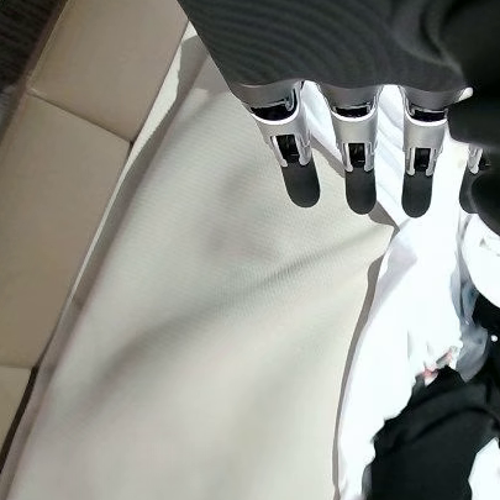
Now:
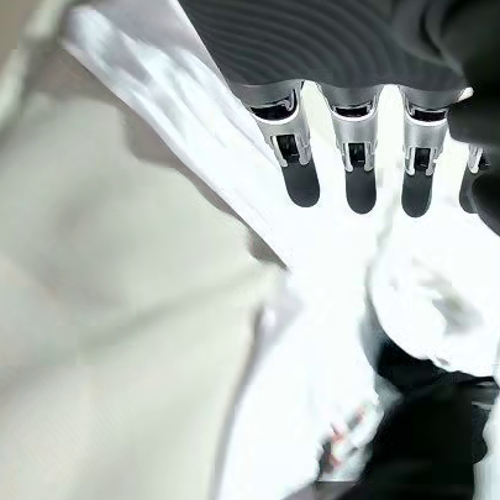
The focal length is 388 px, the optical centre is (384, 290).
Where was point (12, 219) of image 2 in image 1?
[190, 191]
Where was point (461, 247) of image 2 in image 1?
out of view
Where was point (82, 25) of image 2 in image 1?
hidden
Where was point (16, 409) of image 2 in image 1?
[206, 335]
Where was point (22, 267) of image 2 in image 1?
[200, 229]
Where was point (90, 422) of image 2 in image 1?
[256, 347]
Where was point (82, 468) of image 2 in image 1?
[251, 381]
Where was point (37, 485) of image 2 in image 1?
[221, 392]
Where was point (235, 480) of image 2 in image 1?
[355, 402]
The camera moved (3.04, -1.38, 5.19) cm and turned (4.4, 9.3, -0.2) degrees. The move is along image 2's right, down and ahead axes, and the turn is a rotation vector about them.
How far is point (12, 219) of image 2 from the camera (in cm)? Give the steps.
In image 1: (190, 191)
Lens distortion: small
Corrected for the turn = (190, 191) rotated by (-4.4, -9.3, 0.2) degrees = (108, 213)
Parallax in x = 108 - 12 = 96 px
Pixels from centre = 108 - 384 = -276 px
Depth = (focal length × move right - pixels from centre × move ahead) / parallax = (388 × 3.04 - (-276) × 5.19) / 96 = (1179.52 - (-1432.44)) / 96 = 2611.96 / 96 = 27.2 cm
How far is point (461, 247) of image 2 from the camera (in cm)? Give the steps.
In image 1: out of view, so can't triangulate
Depth by eye ≈ 43.8 cm
